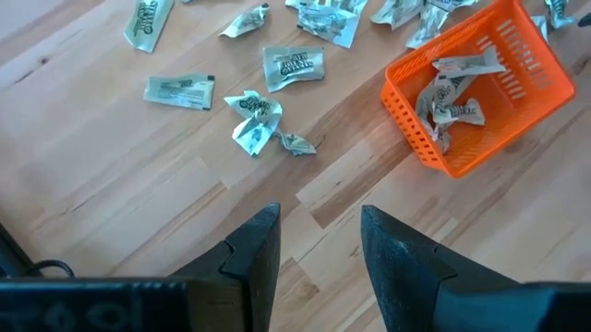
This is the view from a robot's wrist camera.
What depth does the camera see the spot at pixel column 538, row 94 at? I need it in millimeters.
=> ~297 mm
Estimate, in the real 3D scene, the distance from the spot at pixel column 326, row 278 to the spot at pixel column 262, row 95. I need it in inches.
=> ~7.5 in
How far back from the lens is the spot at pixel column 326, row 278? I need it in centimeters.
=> ~29.1 cm
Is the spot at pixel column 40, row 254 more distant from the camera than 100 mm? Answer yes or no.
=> yes
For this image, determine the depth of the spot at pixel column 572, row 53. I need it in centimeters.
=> ~34.2 cm
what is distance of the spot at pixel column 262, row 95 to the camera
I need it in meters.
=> ~0.300 m
